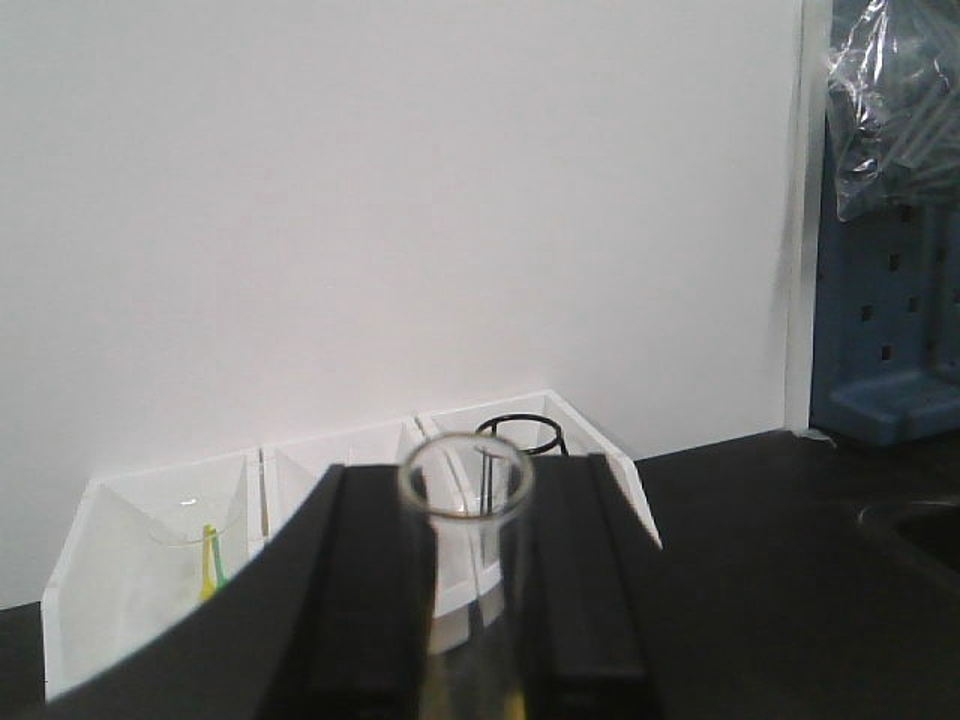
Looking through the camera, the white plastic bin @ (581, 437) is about 28.3 inches away.
